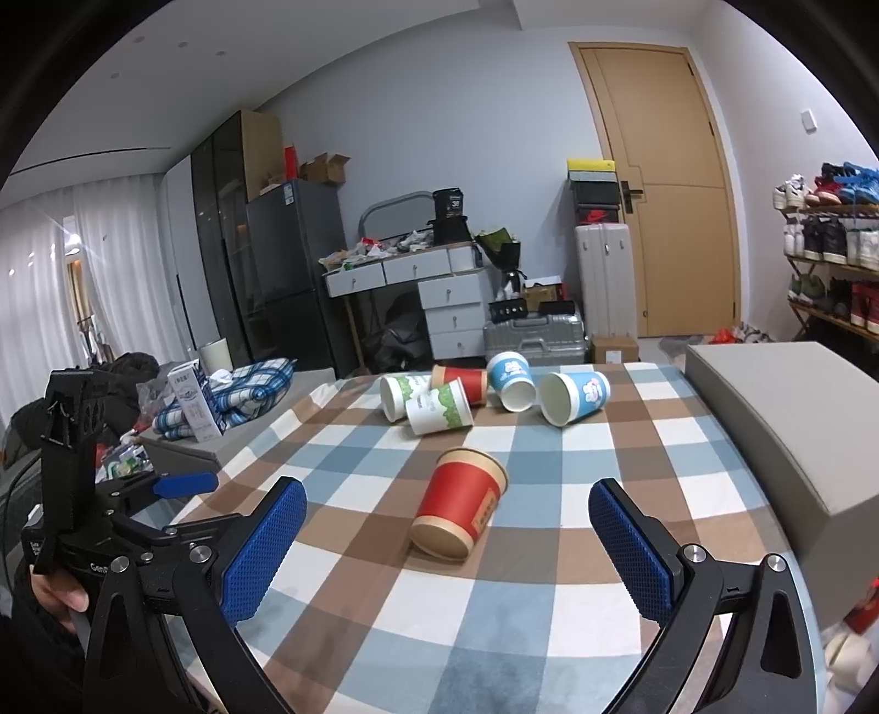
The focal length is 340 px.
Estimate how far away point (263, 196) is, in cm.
177.1
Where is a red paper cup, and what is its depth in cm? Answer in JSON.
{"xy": [460, 508], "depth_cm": 24.8}
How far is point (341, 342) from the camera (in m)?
2.147
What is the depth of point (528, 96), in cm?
153.5
